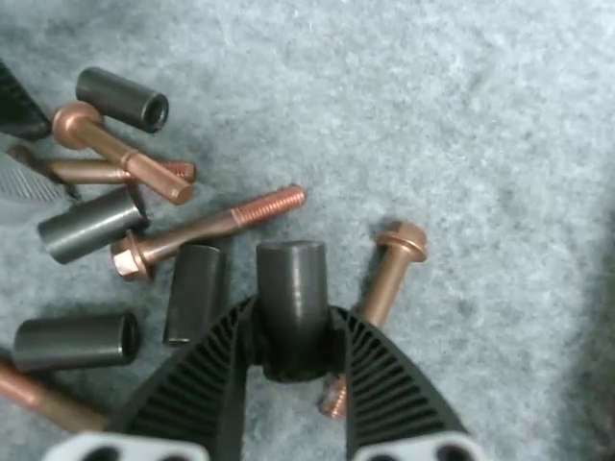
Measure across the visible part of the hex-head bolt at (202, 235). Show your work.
True span ≈ 6.2 cm
Endpoints: (114, 261), (282, 213)
Apparent span = sqrt((282 - 114)^2 + (261 - 213)^2) = 175 px
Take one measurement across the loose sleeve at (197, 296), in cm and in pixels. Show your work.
True span ≈ 2.0 cm
Endpoints: (170, 292), (227, 301)
Apparent span = sqrt((227 - 170)^2 + (301 - 292)^2) = 58 px
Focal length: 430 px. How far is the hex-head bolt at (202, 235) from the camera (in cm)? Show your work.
Distance from the camera = focal length * true span / apparent span = 430 * 6.2 / 175 = 15.2 cm
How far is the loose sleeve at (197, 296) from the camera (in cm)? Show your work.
Distance from the camera = focal length * true span / apparent span = 430 * 2.0 / 58 = 14.8 cm
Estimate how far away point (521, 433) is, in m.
0.144
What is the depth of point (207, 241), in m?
0.164
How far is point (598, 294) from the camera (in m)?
0.166
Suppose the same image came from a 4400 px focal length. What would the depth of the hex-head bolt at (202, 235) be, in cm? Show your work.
Distance from the camera = focal length * true span / apparent span = 4400 * 6.2 / 175 = 155.9 cm
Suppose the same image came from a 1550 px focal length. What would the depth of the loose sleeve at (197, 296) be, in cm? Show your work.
Distance from the camera = focal length * true span / apparent span = 1550 * 2.0 / 58 = 53.4 cm
